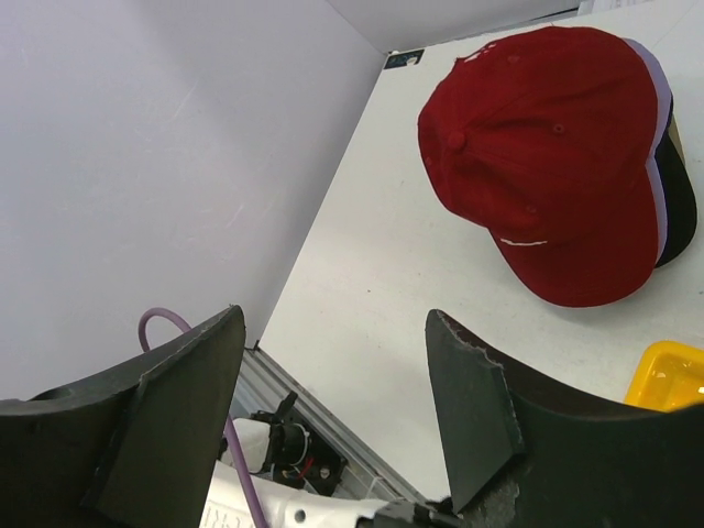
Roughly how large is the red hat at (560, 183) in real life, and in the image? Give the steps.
Actual size ≈ 25.6 cm
Opposite edges: (524, 33), (589, 304)
Size in pixels = √((589 - 524)² + (304 - 33)²) = 279 px
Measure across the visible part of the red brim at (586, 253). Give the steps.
Actual size ≈ 14.2 cm
Opposite edges: (522, 281), (656, 223)
Size in pixels = √((656 - 522)² + (281 - 223)²) = 146 px
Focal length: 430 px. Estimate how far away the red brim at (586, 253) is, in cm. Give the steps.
Depth = focal length × actual size / size in pixels = 430 × 14.2 / 146 = 41.8 cm
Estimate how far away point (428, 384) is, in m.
0.597
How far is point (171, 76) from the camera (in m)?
0.751
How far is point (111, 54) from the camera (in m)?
0.693
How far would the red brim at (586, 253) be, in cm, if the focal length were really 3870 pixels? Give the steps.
Depth = focal length × actual size / size in pixels = 3870 × 14.2 / 146 = 376.4 cm
